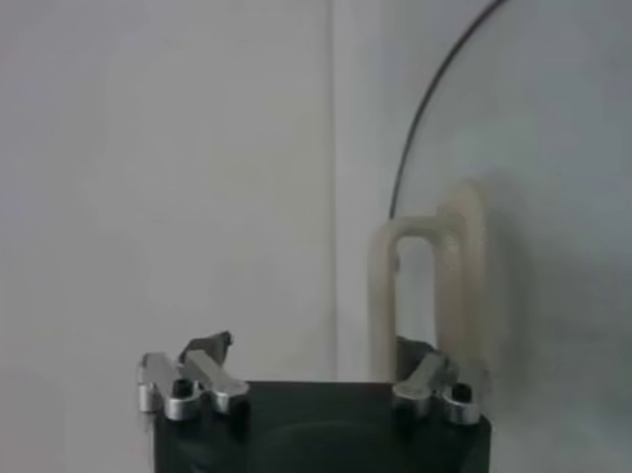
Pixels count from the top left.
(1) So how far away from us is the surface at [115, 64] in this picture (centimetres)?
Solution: 45.7 cm
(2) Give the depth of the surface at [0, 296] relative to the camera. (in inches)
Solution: 17.4 in
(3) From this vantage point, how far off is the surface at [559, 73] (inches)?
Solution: 7.3 in
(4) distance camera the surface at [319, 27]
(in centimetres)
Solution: 49.5 cm
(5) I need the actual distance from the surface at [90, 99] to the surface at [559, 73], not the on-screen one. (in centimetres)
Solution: 45.0 cm
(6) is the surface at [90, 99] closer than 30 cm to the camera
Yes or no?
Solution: No
